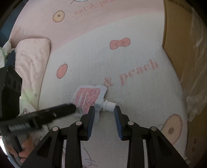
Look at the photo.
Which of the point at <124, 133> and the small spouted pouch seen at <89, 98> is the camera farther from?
small spouted pouch seen at <89, 98>
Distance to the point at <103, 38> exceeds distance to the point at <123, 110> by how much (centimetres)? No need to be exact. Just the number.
6
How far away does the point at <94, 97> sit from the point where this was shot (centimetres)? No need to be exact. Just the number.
13
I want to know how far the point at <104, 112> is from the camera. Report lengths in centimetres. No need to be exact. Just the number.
13
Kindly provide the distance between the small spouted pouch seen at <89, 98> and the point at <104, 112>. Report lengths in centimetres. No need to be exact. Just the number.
4
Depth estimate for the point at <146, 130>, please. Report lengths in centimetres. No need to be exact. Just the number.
7
